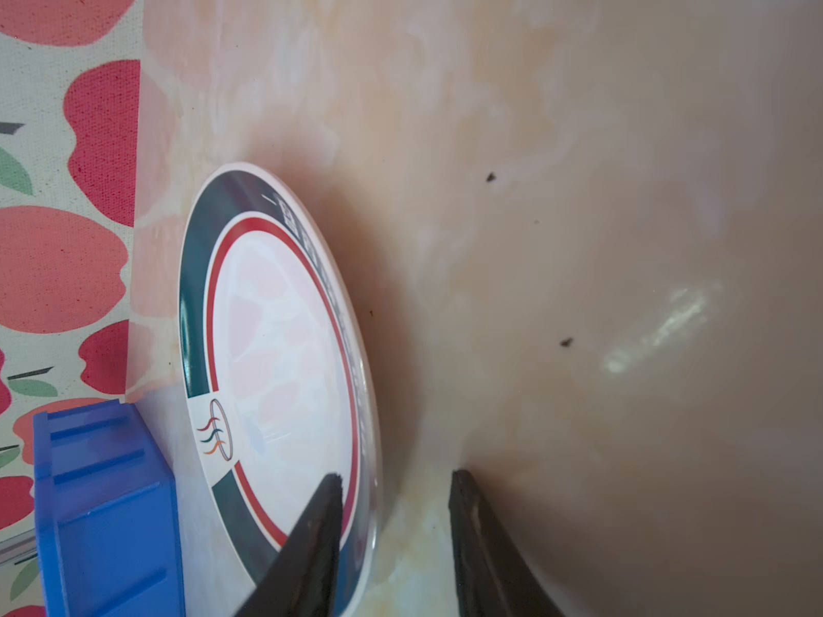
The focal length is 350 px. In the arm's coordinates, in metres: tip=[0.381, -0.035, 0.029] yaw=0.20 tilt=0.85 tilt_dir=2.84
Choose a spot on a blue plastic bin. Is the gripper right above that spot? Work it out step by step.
Blue plastic bin: pixel (103, 493)
Spot straight below the gripper: (391, 491)
Gap right in the image ≈ -0.336 m
Gap up in the image ≈ -0.140 m
Image right, in the arm's axes = (cos(yaw), sin(yaw)) = (cos(0.20), sin(0.20)) = (0.980, 0.199)
Image up, in the arm's axes = (-sin(yaw), cos(yaw)) = (-0.199, 0.980)
Move = gap right * image right + gap up * image up = -0.336 * (0.980, 0.199) + (-0.140) * (-0.199, 0.980) = (-0.301, -0.204) m
New position = tip + move = (0.381, -0.035) + (-0.301, -0.204) = (0.080, -0.239) m
Distance to move = sqrt((-0.301)^2 + (-0.204)^2) = 0.364 m
Lined up (within 0.02 m)? 0.364 >= 0.02, so no
